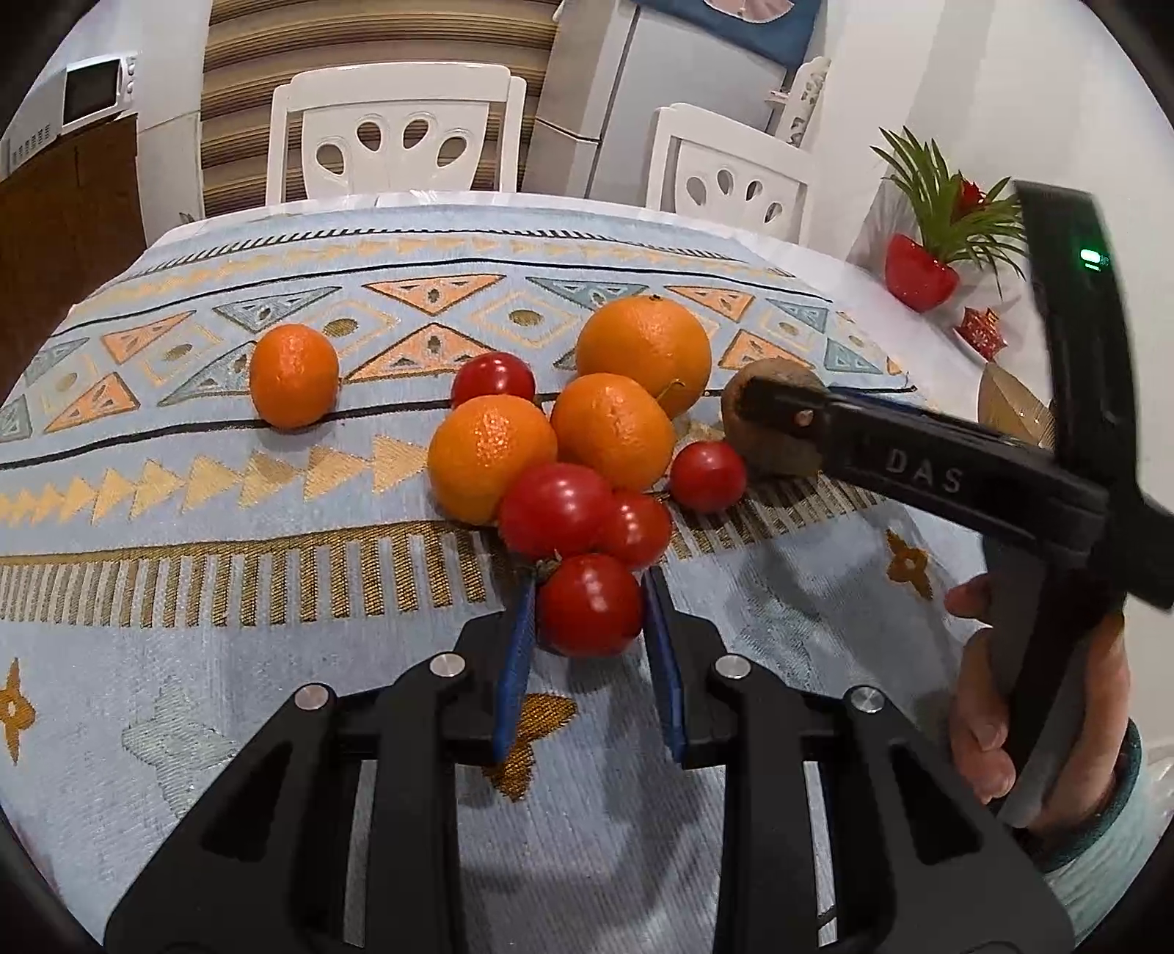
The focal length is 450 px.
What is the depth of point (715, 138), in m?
0.562
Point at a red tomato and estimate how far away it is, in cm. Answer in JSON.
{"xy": [588, 607], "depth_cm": 10.4}
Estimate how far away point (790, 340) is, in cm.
29.9
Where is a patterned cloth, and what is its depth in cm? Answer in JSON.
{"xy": [238, 564], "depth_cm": 11.2}
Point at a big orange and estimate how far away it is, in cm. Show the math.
Position in the image: (495, 435)
Edge pixels: (436, 500), (535, 405)
Apparent span = √((535 - 436)² + (500 - 405)²) = 137 px
Physical span ≈ 4.1 cm
Distance from the camera = focal length × physical span / apparent span = 450 × 4.1 / 137 = 13.5 cm
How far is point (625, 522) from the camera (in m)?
0.129
